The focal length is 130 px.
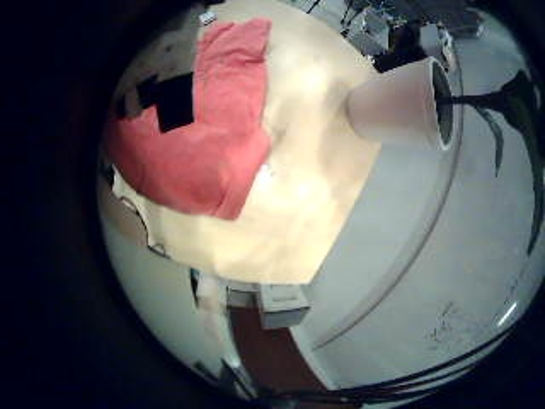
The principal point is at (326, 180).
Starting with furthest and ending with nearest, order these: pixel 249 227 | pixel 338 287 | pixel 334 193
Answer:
1. pixel 338 287
2. pixel 334 193
3. pixel 249 227

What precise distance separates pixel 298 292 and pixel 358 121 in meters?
1.335

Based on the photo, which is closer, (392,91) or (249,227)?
(392,91)

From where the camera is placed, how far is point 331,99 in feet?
0.903

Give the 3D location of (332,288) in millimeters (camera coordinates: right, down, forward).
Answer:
(45, 825, 782)

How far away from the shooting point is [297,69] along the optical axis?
0.720 ft

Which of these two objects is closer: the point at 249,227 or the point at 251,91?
the point at 251,91

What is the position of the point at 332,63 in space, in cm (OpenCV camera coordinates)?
(1.5, -29.1, 24.9)

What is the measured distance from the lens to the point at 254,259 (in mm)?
285

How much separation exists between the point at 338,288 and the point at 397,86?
1.122m

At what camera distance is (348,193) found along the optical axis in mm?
373

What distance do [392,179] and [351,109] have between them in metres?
0.609

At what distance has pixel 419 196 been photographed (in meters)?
0.602

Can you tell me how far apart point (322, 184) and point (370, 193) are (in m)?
0.599

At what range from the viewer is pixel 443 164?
54.1 centimetres

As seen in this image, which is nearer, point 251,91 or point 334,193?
point 251,91

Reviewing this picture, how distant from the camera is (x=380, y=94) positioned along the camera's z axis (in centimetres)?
19.8

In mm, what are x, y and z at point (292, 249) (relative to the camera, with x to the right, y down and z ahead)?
(-101, 201, 334)

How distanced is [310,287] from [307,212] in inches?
42.20

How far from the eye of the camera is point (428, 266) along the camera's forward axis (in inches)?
17.54

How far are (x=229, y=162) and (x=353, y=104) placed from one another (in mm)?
279

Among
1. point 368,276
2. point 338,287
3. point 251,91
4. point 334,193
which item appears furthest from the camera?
point 338,287

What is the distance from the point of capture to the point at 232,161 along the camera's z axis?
16.3cm
